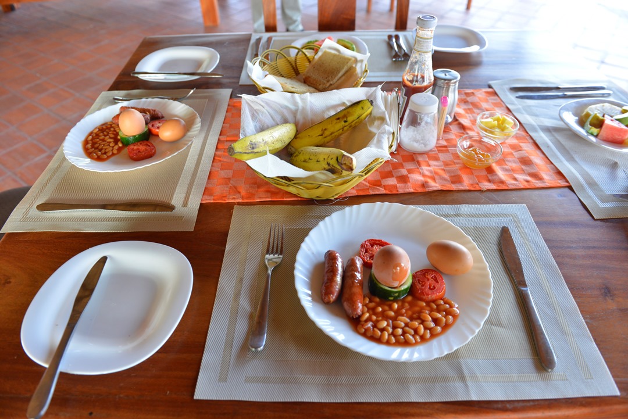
[request] depth of the ketchup bottle
(in cm) Answer in JSON.
[reply] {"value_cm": 80.7}
[request] Work out how far the woven beige placemat located at [392, 380] is from the camera's viewpoint. (in cm) Answer in JSON.
[reply] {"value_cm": 51.9}
[request] Does the gap between the lens and the dinner knife located at [527, 300] exceed 100 cm? Answer in JSON.
[reply] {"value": false}
[request] I'd like the distance from the camera to the fork located at [262, 307]. (in cm) Answer in JSON.
[reply] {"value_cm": 58.0}
[request] Which object lies further away from the lens, the oval white plate located at [415, 244] or the bread basket located at [291, 63]? Answer in JSON.
[reply] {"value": "bread basket"}
[request] Given point [128, 262] and point [92, 153], return the one closer to the camera. Answer in JSON.
[reply] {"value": "point [128, 262]"}
[request] What's the depth to point [592, 271] (cm)? Answer in JSON.
[reply] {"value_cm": 61.9}
